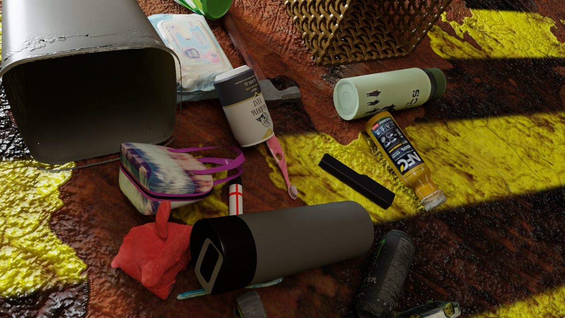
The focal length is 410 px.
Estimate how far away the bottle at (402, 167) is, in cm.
70.5
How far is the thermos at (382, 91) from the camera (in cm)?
77.9
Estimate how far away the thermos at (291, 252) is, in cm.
51.1
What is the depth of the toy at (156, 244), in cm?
47.5
